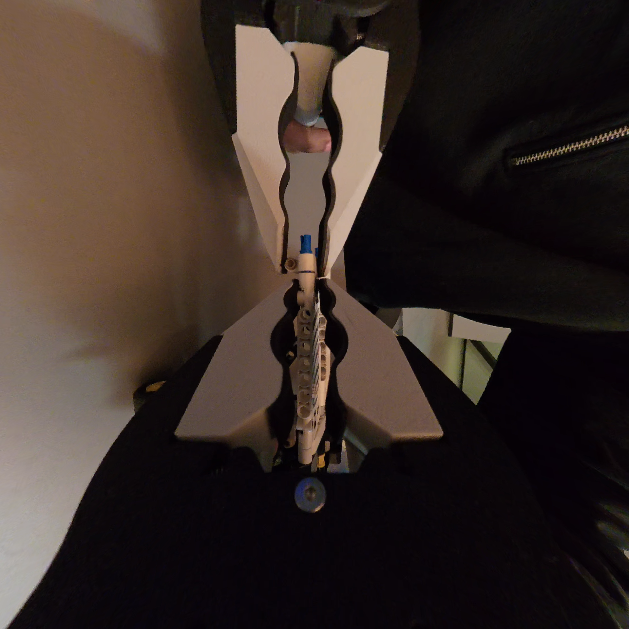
> How far is point (x=42, y=470) from where the picture was taken?
a: 26.7 cm b: 12.9 cm c: 6.2 cm
b
> Need the camera-distance difference: point (x=478, y=326) minus point (x=8, y=278).
a: 199.6 cm b: 137.8 cm c: 418.9 cm d: 289.1 cm
c
> Tell me the distance from the camera to point (x=587, y=415).
a: 15.3 cm b: 6.5 cm c: 10.0 cm d: 23.4 cm
d
> Tell me the distance from the camera to point (x=17, y=264).
a: 3.8 cm b: 11.5 cm c: 6.6 cm
b
> Depth reading at point (x=543, y=262)?
a: 23.4 cm b: 10.9 cm c: 50.5 cm
a
